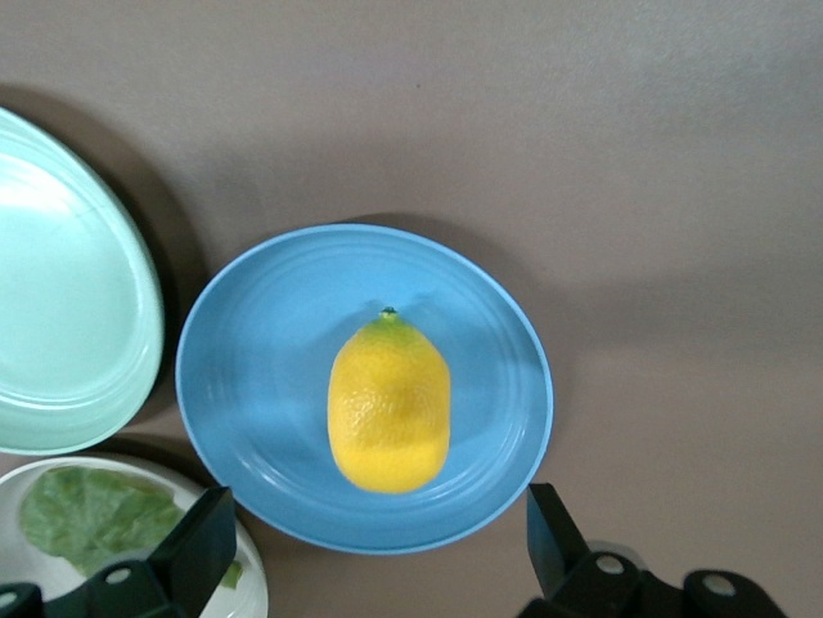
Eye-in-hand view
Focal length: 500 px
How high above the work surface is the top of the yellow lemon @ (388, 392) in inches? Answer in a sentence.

Its top is 2.7 in up.

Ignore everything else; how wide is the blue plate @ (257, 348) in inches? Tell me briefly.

7.8 in wide.

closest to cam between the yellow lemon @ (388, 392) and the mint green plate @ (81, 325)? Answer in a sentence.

The yellow lemon sits closer.

